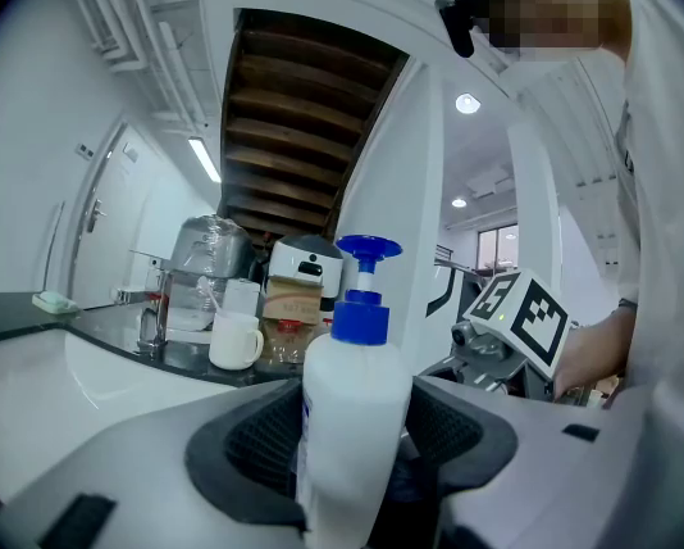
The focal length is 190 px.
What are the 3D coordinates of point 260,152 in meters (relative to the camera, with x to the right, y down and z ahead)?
(-0.791, -1.185, 1.653)

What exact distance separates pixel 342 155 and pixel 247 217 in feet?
4.427

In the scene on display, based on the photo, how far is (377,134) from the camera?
175.6cm

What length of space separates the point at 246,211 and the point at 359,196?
1.338m

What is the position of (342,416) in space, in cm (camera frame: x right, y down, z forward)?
(0.0, 5.8, 6.8)

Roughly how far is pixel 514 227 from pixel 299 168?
275.11 inches

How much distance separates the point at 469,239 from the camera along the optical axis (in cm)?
668.4

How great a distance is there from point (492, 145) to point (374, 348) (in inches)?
208.73

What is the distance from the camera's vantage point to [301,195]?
199.1cm

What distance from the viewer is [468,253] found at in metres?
6.605

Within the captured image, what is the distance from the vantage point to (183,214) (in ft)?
9.806

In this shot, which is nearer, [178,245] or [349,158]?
[178,245]

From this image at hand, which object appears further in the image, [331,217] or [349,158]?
[331,217]

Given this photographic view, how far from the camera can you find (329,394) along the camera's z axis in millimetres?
71

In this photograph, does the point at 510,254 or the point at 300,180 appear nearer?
the point at 300,180

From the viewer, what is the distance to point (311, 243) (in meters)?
1.343

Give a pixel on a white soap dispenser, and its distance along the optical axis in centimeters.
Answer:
[352,441], 6.7 centimeters

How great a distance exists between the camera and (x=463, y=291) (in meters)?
1.111
